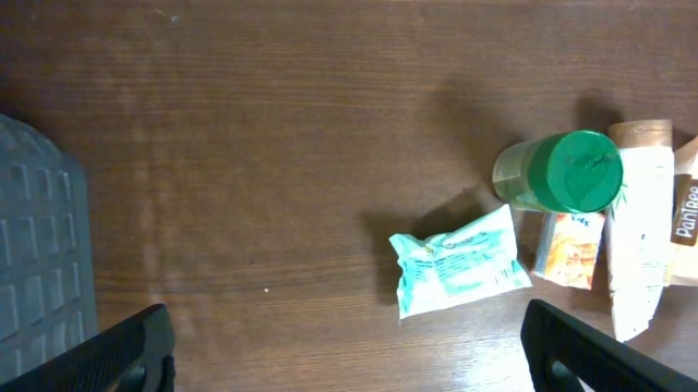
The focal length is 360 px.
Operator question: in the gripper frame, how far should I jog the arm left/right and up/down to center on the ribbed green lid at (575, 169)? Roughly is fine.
Right by 175 mm, down by 28 mm

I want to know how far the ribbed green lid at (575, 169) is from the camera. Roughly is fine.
272 mm

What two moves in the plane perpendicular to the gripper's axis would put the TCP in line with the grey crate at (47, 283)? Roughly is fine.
Left by 200 mm, down by 82 mm

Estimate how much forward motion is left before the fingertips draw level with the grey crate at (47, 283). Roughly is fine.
112 mm

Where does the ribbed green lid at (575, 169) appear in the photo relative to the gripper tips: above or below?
Above

